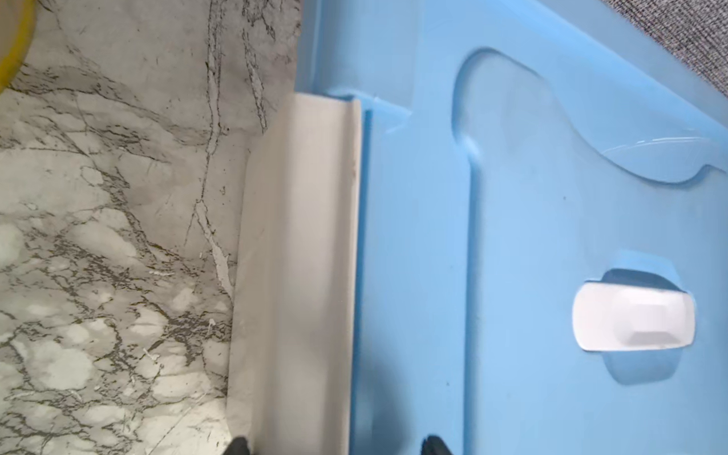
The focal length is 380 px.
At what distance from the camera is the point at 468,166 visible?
122 mm

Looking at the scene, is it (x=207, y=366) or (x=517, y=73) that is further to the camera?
(x=207, y=366)

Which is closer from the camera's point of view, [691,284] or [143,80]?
[691,284]

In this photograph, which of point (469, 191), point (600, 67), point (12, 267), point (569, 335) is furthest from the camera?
point (12, 267)

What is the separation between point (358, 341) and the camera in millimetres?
93

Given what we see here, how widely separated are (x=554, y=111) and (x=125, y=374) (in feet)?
0.81

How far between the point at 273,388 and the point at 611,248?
14.8cm

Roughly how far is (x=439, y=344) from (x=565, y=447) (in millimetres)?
72

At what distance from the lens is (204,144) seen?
0.796 feet

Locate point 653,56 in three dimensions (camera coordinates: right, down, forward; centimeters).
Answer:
(12.6, -7.0, 18.1)

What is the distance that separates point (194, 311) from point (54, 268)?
0.08 m

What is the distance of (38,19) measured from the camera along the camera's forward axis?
20.2 cm

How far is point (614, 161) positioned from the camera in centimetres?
17.0

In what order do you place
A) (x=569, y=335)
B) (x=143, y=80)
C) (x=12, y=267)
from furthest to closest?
(x=143, y=80)
(x=12, y=267)
(x=569, y=335)

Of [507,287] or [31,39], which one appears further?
[31,39]

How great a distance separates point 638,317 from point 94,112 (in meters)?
0.29

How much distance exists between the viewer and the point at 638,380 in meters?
0.17

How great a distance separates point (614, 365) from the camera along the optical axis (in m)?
0.16

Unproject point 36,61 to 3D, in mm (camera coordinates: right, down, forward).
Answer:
(-180, -85, 199)

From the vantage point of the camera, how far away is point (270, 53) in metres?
0.27

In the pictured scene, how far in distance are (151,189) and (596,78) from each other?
23.2 cm

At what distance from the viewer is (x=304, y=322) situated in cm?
8.2

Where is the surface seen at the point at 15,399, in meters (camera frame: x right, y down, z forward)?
(-0.181, 0.084, 0.182)
